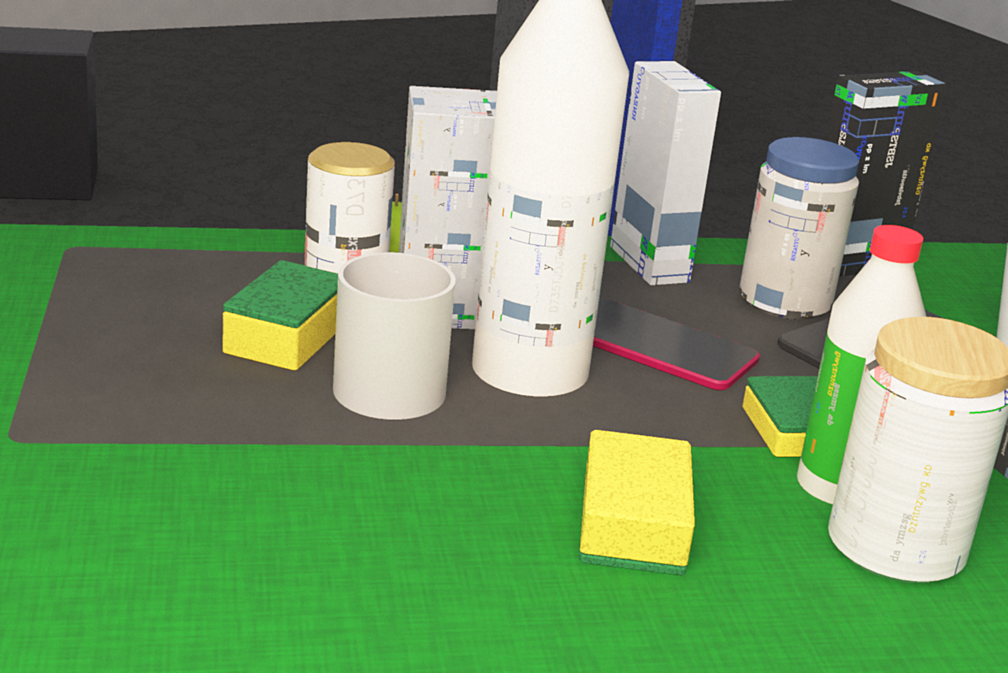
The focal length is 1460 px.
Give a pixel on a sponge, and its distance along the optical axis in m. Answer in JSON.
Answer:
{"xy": [637, 503], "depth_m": 0.871}

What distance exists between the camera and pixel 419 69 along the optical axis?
4.267 meters

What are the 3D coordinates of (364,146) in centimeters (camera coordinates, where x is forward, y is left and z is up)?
(113.9, 10.9, 14.8)

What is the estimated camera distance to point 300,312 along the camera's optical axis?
1.051 m

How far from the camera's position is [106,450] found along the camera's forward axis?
939 millimetres

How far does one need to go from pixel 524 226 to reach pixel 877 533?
1.026ft

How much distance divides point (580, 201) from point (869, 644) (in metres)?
0.350

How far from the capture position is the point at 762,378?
105.8 cm

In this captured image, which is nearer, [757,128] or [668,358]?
[668,358]

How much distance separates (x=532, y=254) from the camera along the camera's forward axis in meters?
1.009

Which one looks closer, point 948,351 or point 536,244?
point 948,351

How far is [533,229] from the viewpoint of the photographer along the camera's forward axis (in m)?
1.001

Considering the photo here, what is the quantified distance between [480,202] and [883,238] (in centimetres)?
32.2

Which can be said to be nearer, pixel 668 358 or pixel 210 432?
pixel 210 432

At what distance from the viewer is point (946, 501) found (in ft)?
2.809

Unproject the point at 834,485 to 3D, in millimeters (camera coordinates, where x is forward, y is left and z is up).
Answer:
(957, -216, -98)

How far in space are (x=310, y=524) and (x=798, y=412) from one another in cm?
35.3

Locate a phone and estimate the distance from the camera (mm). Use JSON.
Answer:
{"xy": [671, 346], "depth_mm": 1132}

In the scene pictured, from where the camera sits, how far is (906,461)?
2.787 ft
